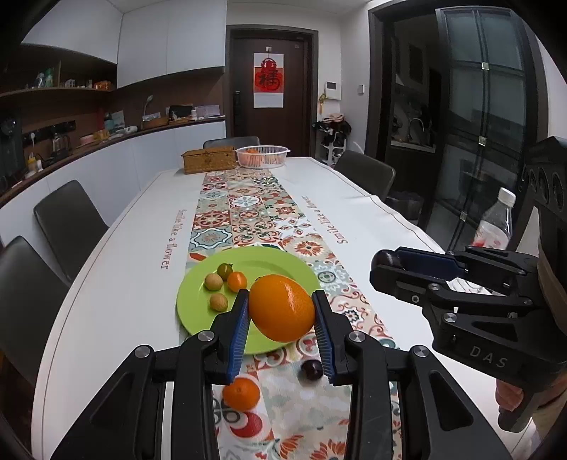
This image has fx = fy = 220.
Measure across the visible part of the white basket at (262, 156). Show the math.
True span ≈ 23.6 cm
Opposite edges: (236, 157), (286, 157)
Span in the image = 286 - 236 = 50 px
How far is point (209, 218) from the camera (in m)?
0.546
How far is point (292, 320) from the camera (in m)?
0.100
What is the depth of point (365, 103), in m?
1.583
